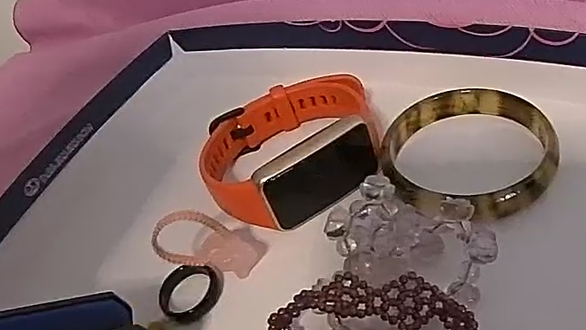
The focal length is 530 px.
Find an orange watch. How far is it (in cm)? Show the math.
Pixel: (291, 187)
Edge pixels: (212, 195), (369, 112)
Size in pixels = √((369 − 212)² + (195 − 112)²) = 178 px
Physical size ≈ 6.0 cm
Distance = focal length × physical size ÷ size in pixels = 530 × 6.0 ÷ 178 = 17.9 cm
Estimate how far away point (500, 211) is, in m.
0.157
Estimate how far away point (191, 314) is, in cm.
16.0
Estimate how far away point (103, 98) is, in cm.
22.9
